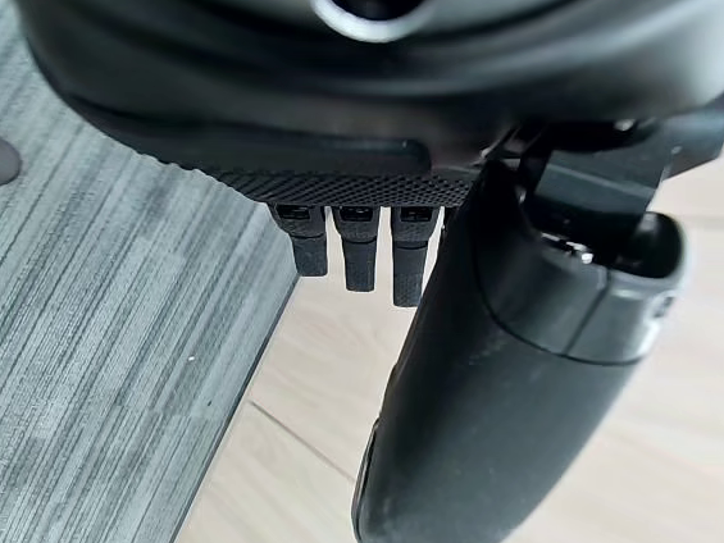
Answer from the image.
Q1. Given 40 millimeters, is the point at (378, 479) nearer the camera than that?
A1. no

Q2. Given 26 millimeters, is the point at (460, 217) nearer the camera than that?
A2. no

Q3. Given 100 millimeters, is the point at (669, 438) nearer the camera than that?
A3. no

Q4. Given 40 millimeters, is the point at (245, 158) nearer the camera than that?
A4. no

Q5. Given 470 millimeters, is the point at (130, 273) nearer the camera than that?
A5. no

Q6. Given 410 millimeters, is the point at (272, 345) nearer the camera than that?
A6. no

